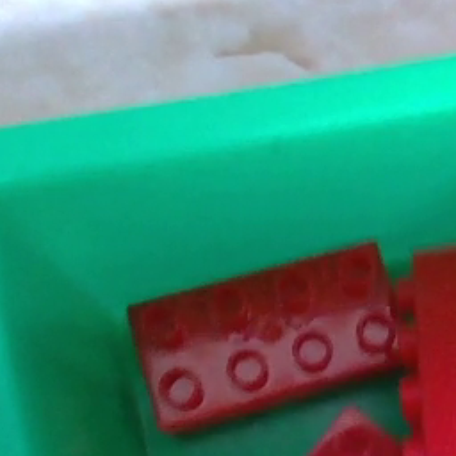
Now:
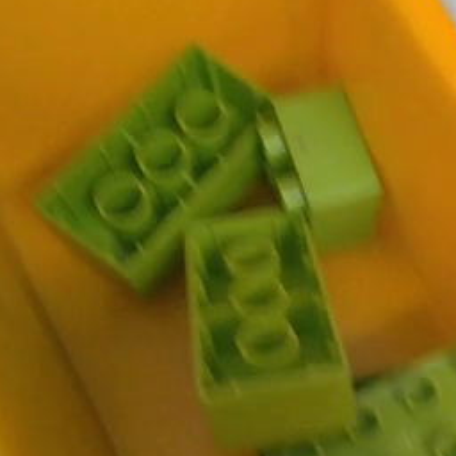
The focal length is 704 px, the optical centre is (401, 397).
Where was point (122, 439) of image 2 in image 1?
out of view
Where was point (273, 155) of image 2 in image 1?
out of view
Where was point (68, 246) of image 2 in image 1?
out of view
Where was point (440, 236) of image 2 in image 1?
out of view
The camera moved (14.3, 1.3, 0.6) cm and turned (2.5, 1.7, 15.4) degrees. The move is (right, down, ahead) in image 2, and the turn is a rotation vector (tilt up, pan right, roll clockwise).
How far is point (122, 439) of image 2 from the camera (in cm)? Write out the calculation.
Match in image 1: out of view, so can't triangulate
Depth by eye: about 18.7 cm
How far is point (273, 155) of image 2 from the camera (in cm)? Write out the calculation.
Match in image 1: out of view, so can't triangulate
Depth by eye: about 18.0 cm
